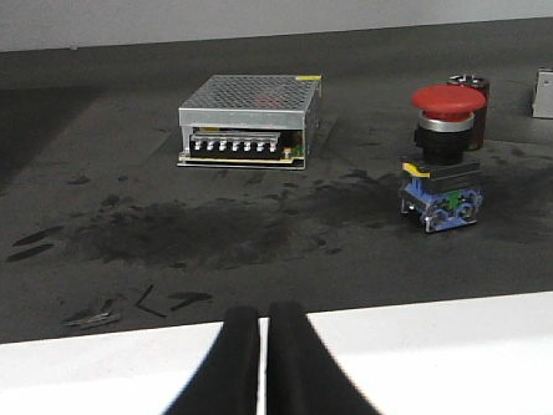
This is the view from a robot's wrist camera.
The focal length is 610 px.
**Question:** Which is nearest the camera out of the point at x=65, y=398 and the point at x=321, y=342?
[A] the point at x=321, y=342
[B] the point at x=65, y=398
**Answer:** A

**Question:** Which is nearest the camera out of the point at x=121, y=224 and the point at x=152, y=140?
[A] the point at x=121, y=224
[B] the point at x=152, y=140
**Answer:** A

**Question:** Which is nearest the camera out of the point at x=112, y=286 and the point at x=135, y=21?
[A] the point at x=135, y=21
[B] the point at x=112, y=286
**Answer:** B

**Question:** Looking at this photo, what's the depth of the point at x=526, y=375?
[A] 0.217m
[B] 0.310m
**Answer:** A

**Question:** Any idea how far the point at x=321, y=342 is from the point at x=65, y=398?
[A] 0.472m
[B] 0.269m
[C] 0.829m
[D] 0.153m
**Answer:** D

